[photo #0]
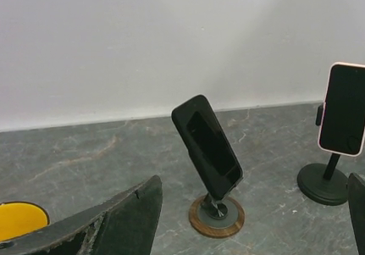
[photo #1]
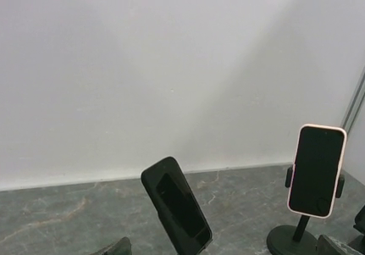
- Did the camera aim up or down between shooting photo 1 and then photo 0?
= down
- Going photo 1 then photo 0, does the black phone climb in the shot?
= yes
